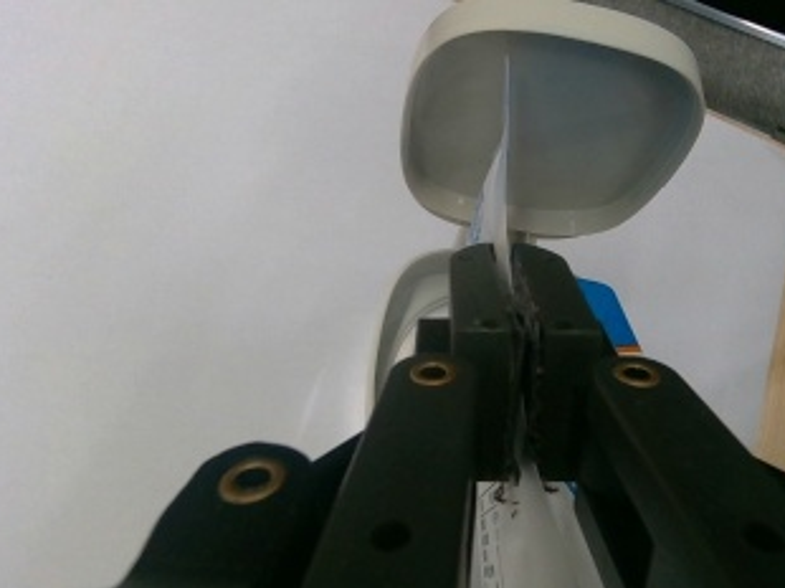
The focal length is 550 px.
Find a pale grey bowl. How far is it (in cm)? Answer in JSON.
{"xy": [550, 120], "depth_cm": 14.5}
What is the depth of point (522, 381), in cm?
9.1
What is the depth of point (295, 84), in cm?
32.2
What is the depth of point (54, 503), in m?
0.223
